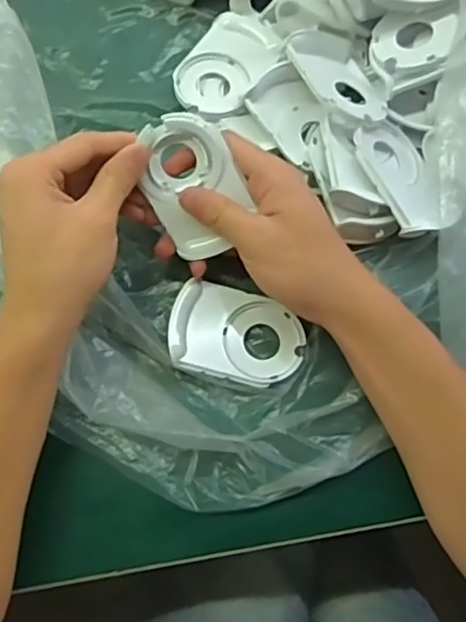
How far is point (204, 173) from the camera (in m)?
0.364
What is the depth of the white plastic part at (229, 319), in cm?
38.9
